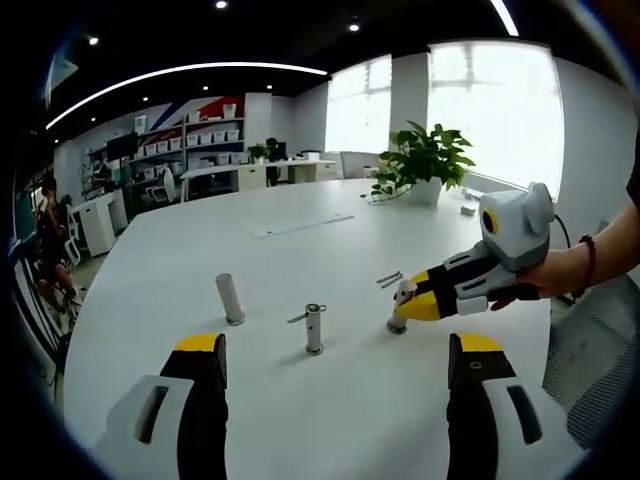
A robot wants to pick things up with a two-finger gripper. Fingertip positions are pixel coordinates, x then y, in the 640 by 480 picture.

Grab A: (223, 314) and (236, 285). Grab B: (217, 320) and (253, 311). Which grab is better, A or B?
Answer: A

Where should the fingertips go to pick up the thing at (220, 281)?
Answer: [[213, 303], [245, 294]]

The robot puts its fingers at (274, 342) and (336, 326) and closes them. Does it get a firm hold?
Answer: Yes

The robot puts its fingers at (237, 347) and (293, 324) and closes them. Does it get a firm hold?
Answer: No

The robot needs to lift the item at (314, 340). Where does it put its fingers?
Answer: [[283, 323], [334, 338]]

